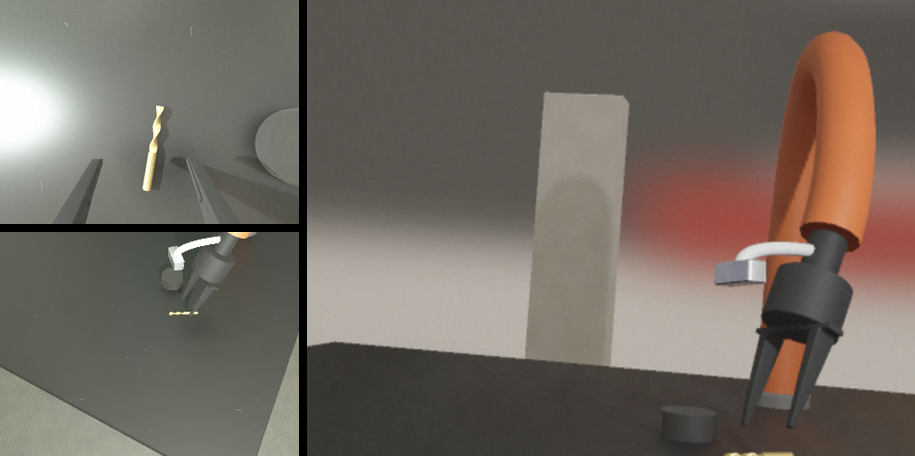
Relative to the camera, the point at column 79, row 145 sits at a depth of 18.2 cm.
The point at column 252, row 144 is at a depth of 16.3 cm.
The camera is separated from the point at column 243, row 124 by 16.4 cm.
The estimated depth of the point at column 252, row 151 from the camera is 16.3 cm.
The camera is separated from the point at column 184, row 108 by 17.1 cm.
As far as I can tell, the point at column 194, row 201 is 16.7 cm from the camera.
